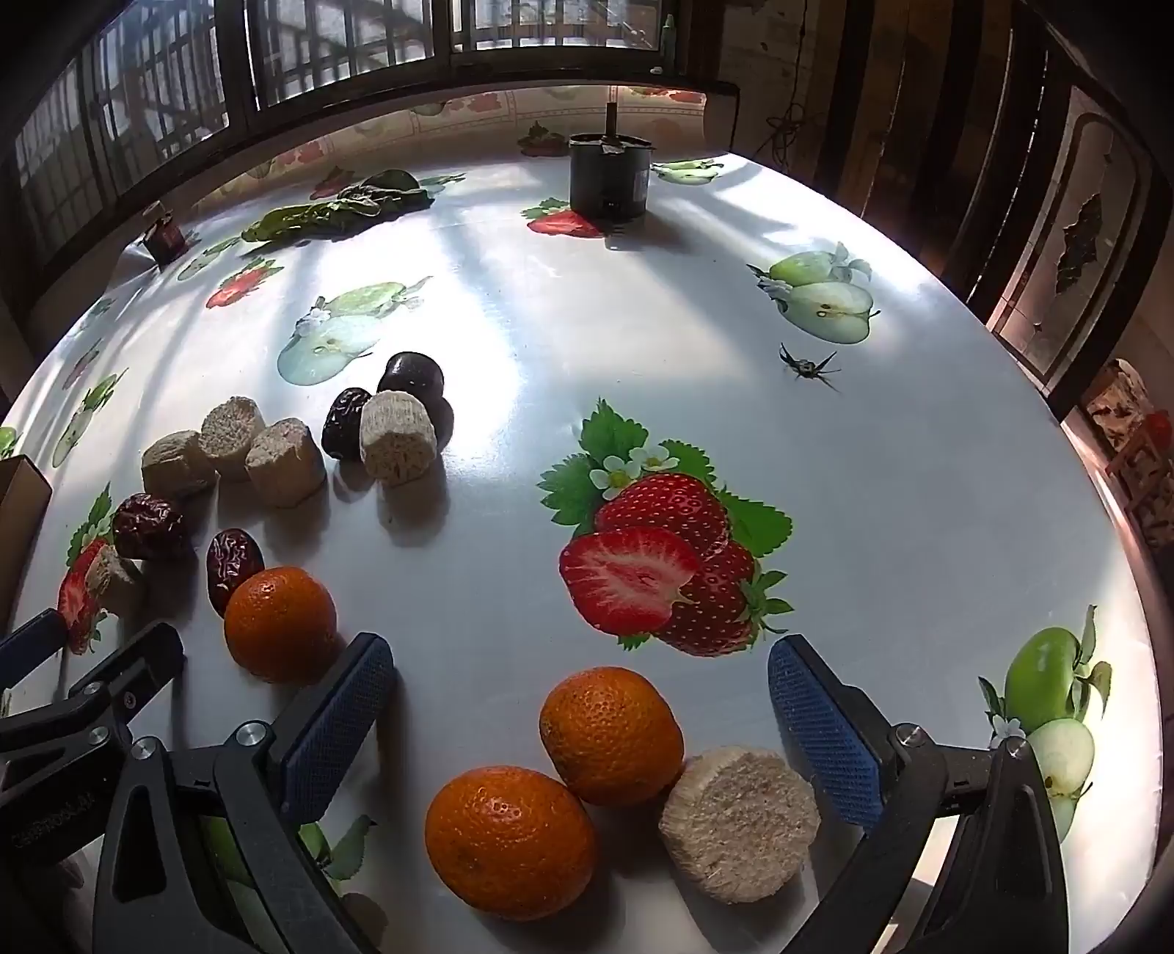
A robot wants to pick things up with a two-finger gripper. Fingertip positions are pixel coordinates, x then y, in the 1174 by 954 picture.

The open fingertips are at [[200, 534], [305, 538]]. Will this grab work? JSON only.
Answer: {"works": false, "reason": "misses"}

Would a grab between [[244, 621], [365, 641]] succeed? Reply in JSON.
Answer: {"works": true}

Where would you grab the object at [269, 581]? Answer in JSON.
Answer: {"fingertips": [[259, 721], [340, 557]]}

